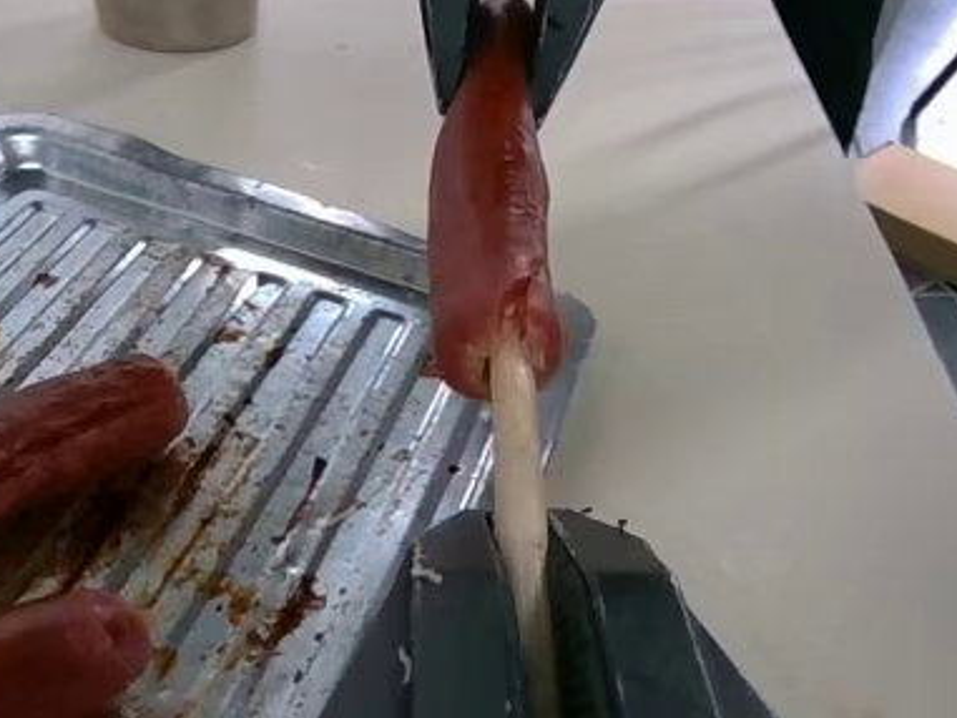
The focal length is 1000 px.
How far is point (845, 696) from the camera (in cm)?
14.7
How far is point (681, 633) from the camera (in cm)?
7.1
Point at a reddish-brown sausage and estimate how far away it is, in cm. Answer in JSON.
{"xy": [491, 292], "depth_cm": 11.5}
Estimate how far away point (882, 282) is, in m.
0.236
